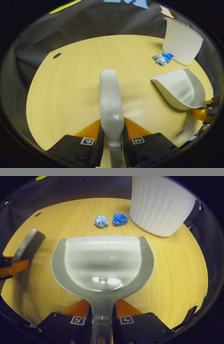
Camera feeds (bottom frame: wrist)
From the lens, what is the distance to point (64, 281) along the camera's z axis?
130 mm

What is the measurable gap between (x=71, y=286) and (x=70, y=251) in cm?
9.4

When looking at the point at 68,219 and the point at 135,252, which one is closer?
the point at 135,252

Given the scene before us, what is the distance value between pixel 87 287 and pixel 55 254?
0.349ft

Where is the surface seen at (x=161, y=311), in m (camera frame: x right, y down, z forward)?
(0.124, 0.135, 0.130)

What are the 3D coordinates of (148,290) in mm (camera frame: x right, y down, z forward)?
(79, 72, 155)

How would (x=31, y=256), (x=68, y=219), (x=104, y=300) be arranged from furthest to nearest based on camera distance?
(x=68, y=219) > (x=31, y=256) > (x=104, y=300)

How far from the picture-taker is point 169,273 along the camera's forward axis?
175 mm

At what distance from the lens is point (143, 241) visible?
180mm

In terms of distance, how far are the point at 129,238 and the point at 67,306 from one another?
0.224m

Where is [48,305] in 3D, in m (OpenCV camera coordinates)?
(-0.140, 0.119, 0.118)

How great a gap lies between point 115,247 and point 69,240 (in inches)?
4.61

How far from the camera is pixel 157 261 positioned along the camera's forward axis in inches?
7.43

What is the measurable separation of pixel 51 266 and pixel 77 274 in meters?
0.059

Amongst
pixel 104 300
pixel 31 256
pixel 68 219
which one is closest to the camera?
pixel 104 300

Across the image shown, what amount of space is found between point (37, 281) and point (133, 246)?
0.859 feet

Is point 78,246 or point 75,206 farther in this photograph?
point 75,206

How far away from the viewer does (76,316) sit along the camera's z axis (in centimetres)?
7.0

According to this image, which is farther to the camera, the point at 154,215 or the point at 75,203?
the point at 75,203

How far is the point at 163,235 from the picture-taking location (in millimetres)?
219

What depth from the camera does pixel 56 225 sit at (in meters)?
0.230

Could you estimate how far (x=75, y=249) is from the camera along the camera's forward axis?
182mm

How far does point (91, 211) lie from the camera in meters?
0.273
